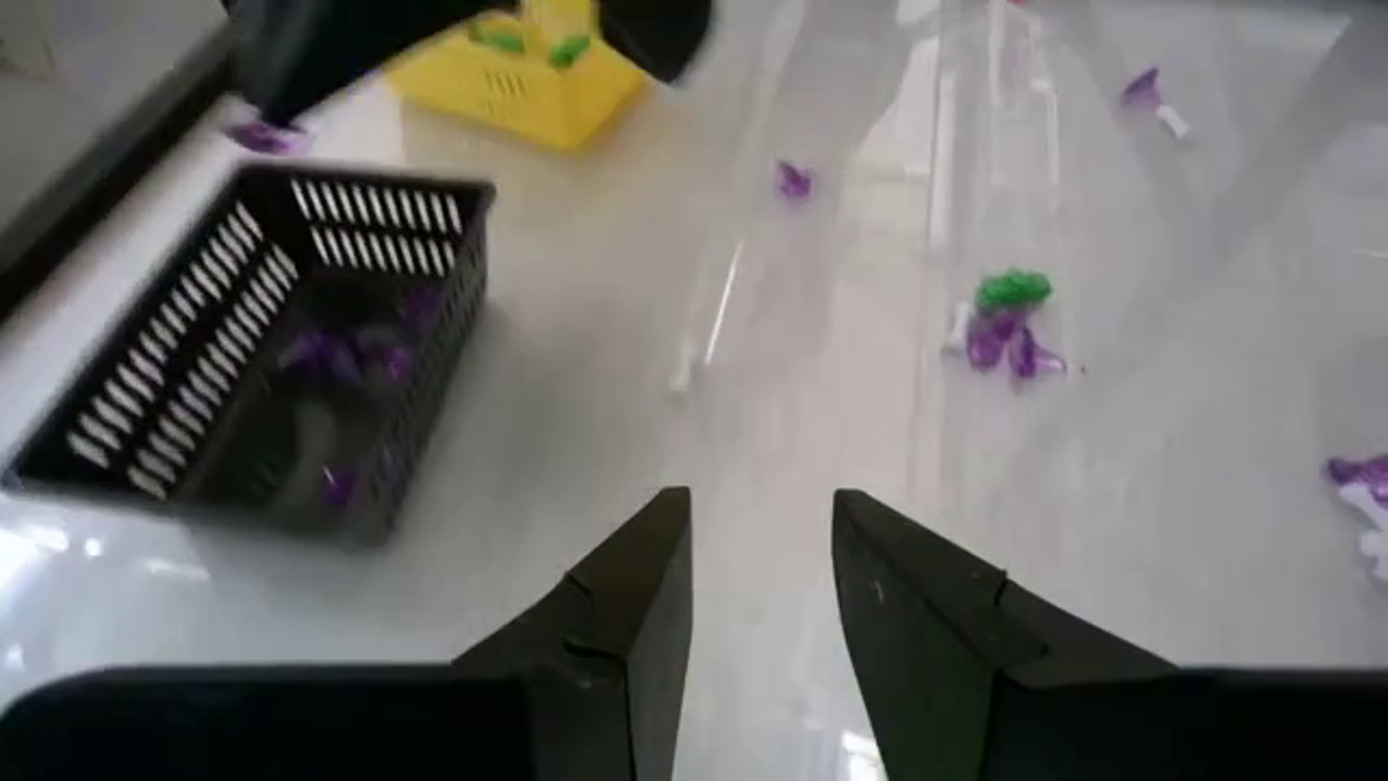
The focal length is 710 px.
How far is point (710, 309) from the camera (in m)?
0.32
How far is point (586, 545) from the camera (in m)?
0.26
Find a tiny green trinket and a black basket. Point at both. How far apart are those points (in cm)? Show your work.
Tiny green trinket: pixel (1013, 289), depth ≈ 30.4 cm
Black basket: pixel (243, 413), depth ≈ 28.1 cm
Offset across the image ≈ 32.5 cm
Depth offset = 30.4 - 28.1 = 2.3 cm
Distance = sqrt(offset across the image^2 + depth offset^2) = sqrt(32.5^2 + 2.3^2) = 32.6 cm
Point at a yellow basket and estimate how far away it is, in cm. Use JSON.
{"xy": [499, 87], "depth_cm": 35.0}
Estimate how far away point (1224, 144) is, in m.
0.38
